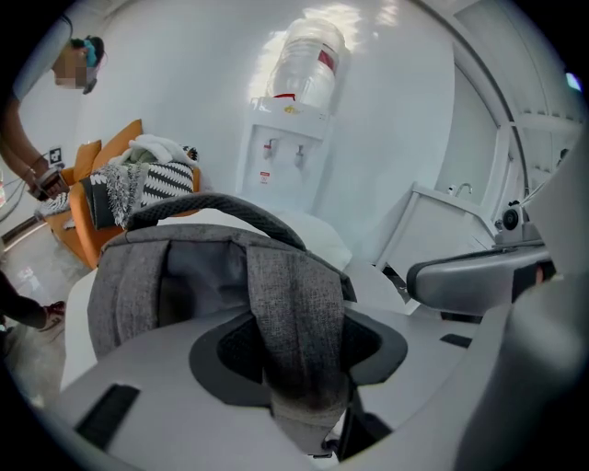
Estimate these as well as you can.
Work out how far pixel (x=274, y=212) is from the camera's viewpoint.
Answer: 378 millimetres
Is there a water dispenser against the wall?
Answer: Yes, there is.
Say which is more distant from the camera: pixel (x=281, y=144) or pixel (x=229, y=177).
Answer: pixel (x=229, y=177)
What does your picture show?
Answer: It shows a grey bag with a dark handle up close on a pale surface, with a white room behind it.
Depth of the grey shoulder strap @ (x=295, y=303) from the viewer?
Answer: 88 millimetres
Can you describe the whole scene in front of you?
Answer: A grey fabric bag sits in the foreground, in a white-walled room seen through a wide, round lens. Behind it are a white water dispenser with a large clear bottle, orange seating draped with patterned cloths, and a sink area with a tap on the right. A person is leaning over by the seating on the left, and part of someone's leg and foot shows below.
